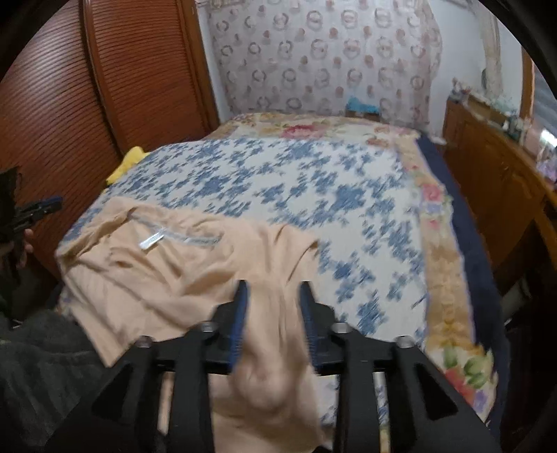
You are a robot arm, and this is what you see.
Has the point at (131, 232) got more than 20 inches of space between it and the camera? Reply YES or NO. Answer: NO
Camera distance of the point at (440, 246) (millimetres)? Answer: ~502 millimetres
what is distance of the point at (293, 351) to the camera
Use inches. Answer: ~5.3 inches
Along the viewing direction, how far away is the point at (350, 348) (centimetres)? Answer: ~6.3 centimetres
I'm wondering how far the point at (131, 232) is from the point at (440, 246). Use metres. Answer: ~0.760 metres
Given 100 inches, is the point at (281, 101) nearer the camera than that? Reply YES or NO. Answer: YES
